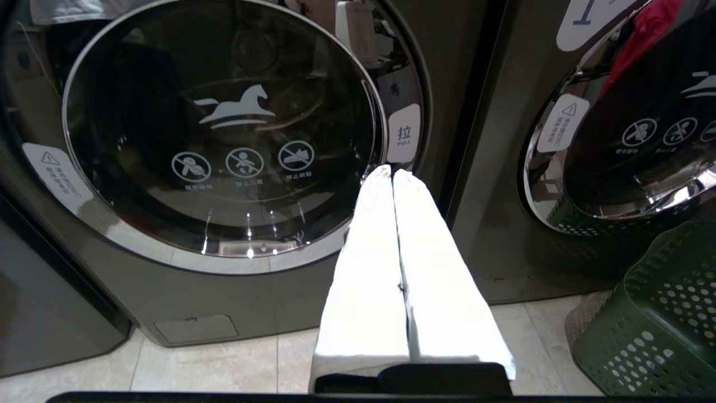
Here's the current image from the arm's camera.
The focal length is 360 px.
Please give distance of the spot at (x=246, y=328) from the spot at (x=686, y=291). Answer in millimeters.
Roughly 1116 mm.
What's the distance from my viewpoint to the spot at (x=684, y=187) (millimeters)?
About 731 mm from the camera.
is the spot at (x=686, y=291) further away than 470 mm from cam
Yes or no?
yes
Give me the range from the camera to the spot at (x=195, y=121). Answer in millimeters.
Its depth is about 491 mm.
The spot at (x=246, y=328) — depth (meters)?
Estimated at 0.893 m.
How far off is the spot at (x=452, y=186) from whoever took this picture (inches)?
28.8 in from the camera.
